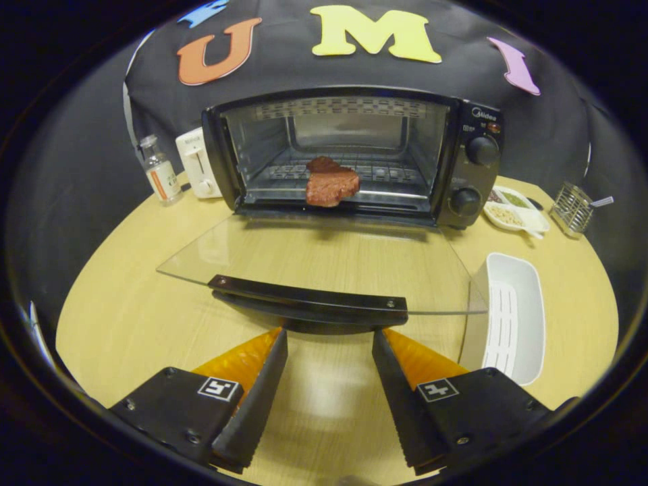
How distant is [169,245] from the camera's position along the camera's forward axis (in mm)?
289

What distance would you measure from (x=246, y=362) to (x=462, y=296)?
19.9 centimetres

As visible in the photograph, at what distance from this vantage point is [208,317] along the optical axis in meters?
0.189

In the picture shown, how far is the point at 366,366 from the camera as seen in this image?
0.144 metres

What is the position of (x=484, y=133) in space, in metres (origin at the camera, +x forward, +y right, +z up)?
(0.146, 0.162, 0.130)

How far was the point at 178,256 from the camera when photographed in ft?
0.868

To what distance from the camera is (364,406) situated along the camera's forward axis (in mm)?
114

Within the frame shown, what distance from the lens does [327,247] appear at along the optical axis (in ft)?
0.852

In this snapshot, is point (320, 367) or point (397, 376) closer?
point (397, 376)

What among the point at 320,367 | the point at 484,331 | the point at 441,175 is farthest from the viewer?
the point at 441,175

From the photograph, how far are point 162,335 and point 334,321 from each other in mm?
201

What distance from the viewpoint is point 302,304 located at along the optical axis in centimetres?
13.0

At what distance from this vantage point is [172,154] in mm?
603

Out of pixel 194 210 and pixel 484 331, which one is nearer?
pixel 484 331

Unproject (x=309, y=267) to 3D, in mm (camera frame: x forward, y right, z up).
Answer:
(231, -16, -30)

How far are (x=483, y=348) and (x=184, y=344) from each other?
261mm

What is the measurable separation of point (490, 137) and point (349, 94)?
152 mm

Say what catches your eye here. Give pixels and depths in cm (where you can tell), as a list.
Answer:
- toaster oven [354,158]: 39.3 cm
- table [119,318]
- clear glass door [322,260]
